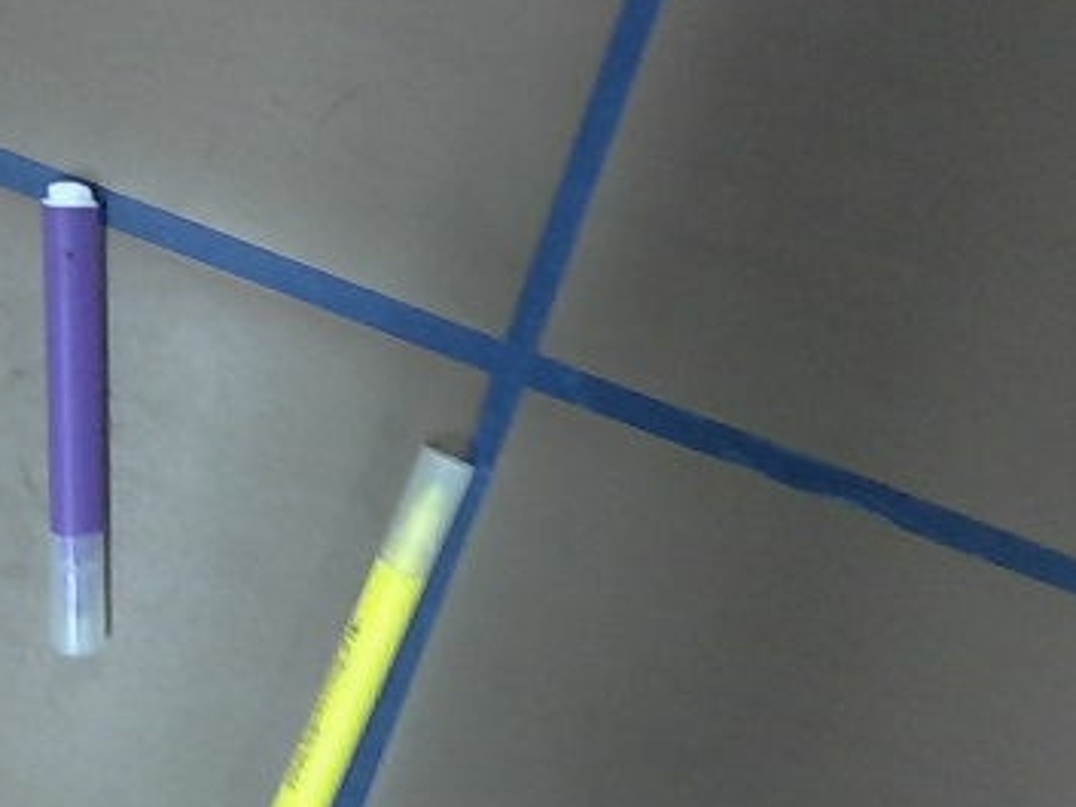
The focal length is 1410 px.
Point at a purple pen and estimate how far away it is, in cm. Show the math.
Location: (74, 232)
Endpoints: (72, 181), (81, 656)
Apparent span = sqrt((81 - 72)^2 + (656 - 181)^2) = 475 px
Physical span: about 13.8 cm
Distance = focal length * physical span / apparent span = 1410 * 13.8 / 475 = 41.0 cm
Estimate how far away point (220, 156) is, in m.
0.397
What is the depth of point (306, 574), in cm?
41.8
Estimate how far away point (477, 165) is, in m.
0.397
